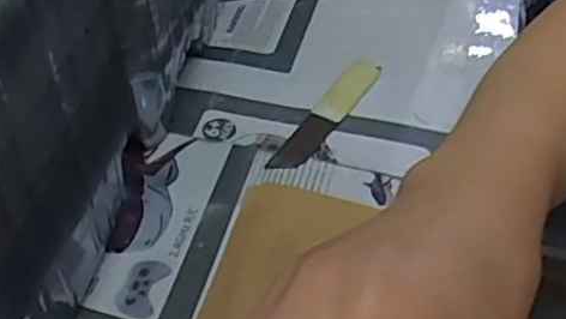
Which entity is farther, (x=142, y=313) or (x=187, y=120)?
(x=187, y=120)

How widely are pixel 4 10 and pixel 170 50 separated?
0.532 feet

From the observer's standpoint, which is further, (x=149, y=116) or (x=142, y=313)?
(x=149, y=116)

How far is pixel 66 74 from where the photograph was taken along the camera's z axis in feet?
0.780

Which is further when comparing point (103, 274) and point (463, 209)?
point (103, 274)

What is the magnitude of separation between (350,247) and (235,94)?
0.214 metres

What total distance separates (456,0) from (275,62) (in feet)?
0.451

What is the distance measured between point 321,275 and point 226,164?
0.172 m

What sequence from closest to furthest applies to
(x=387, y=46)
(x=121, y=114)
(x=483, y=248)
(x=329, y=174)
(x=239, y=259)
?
(x=483, y=248) → (x=121, y=114) → (x=239, y=259) → (x=329, y=174) → (x=387, y=46)

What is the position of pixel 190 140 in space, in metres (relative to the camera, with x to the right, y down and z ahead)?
(-0.054, -0.011, 0.385)

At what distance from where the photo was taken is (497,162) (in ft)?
0.863

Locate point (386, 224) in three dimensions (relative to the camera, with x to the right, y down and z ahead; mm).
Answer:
(34, 22, 230)

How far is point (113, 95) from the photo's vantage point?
0.286m

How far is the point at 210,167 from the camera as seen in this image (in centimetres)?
37.1

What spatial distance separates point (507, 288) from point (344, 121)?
192 millimetres

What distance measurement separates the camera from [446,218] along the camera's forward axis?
0.226 metres

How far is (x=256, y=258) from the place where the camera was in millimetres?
329

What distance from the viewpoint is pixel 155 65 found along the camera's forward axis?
1.102 ft

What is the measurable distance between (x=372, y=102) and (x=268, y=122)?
0.206ft

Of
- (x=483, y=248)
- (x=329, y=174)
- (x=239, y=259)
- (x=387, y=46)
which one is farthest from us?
(x=387, y=46)

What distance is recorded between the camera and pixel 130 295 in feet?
1.027

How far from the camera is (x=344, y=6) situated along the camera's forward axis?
47.3cm

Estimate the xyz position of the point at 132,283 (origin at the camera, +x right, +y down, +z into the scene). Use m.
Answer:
(-0.073, 0.060, 0.318)
